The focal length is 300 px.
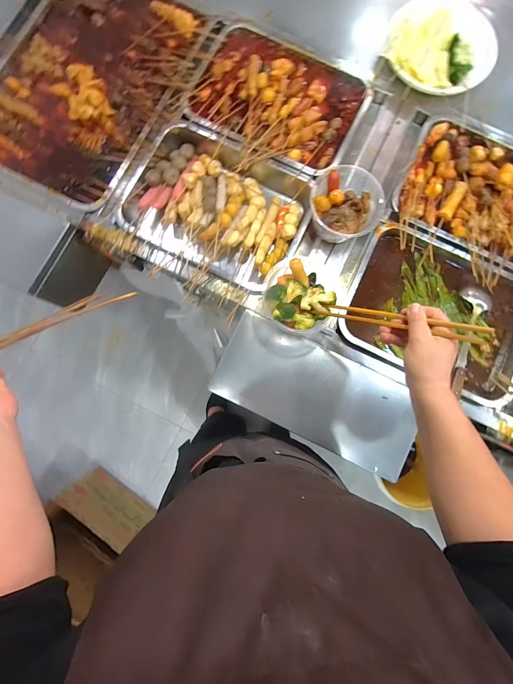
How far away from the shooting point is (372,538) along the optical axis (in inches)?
9.90

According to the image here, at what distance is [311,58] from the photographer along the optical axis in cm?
72.9

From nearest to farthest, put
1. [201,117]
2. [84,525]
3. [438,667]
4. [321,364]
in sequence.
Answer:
1. [438,667]
2. [321,364]
3. [201,117]
4. [84,525]

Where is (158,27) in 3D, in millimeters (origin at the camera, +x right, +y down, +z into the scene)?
(-233, -751, 716)

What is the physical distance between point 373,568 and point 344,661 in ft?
0.240

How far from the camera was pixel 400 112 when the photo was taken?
0.719m

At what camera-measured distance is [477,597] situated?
212 mm

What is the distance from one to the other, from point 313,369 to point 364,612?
443 mm

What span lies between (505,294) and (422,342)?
427 millimetres

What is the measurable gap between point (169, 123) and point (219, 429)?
94.7 cm

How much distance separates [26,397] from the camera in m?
1.425

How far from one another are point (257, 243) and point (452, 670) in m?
0.656

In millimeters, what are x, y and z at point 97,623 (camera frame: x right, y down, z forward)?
(-100, 177, 188)

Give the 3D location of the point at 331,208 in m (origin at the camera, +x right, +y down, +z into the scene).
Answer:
(0.151, -0.270, 0.606)

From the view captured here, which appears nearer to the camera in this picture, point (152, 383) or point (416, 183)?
point (416, 183)

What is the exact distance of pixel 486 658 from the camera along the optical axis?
0.169 metres

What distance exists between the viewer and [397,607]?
199 millimetres

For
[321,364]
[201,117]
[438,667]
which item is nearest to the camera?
[438,667]

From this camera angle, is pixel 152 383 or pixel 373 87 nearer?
pixel 373 87

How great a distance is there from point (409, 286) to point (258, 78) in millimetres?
604

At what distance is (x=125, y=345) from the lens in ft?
4.753

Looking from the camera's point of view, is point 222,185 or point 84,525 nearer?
point 222,185

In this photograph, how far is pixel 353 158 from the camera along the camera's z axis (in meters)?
0.720
